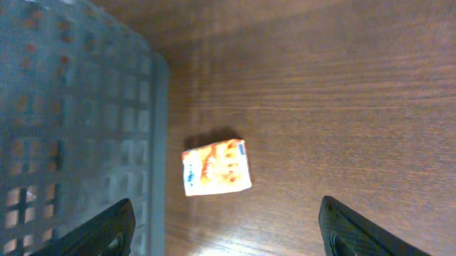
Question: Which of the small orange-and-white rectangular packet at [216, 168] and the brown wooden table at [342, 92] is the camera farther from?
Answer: small orange-and-white rectangular packet

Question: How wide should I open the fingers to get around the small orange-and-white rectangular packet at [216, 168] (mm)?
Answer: 54

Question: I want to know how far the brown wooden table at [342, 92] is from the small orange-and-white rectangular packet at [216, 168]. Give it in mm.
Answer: 144

